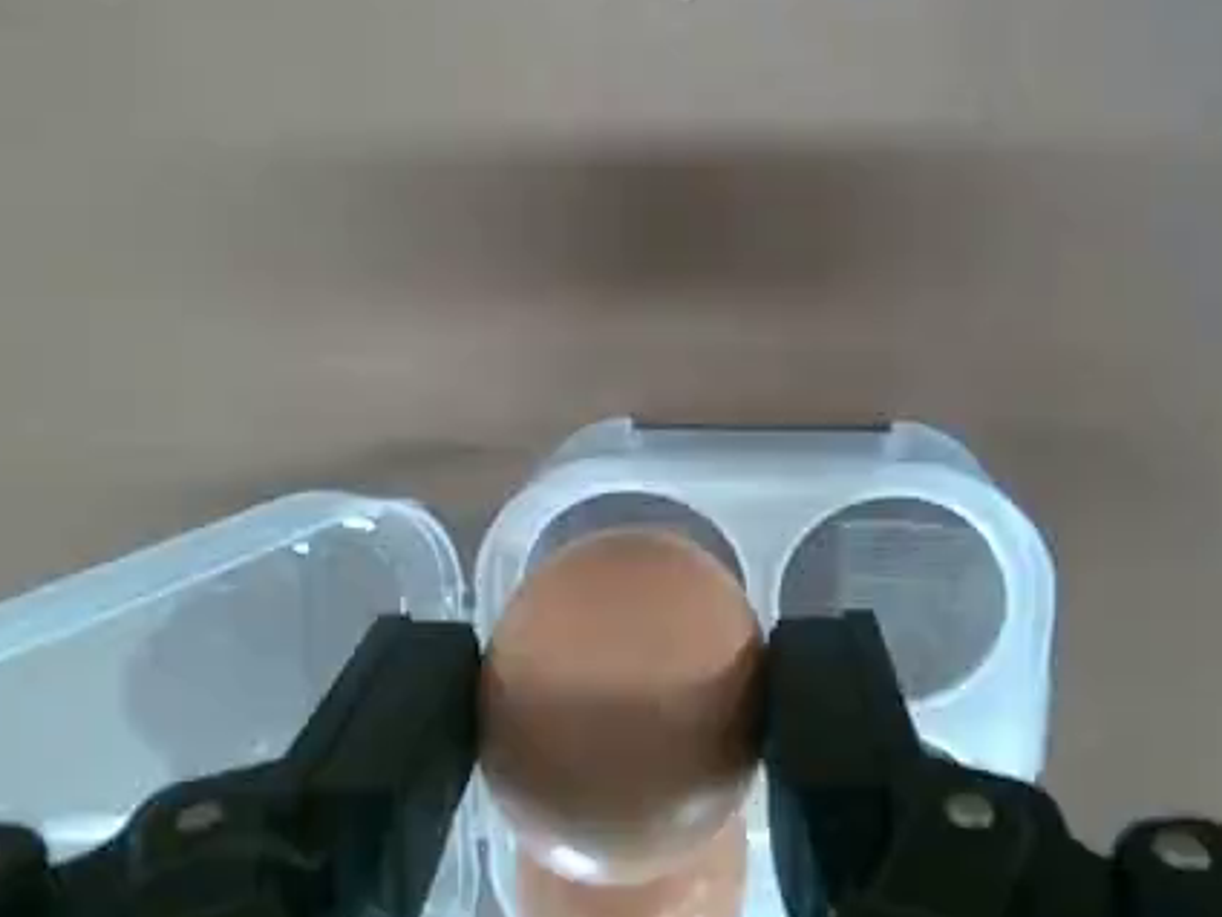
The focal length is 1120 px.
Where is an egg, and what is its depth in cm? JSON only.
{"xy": [621, 679], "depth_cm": 12.3}
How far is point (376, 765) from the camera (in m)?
0.103
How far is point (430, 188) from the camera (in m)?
0.219
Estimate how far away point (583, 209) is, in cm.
21.9
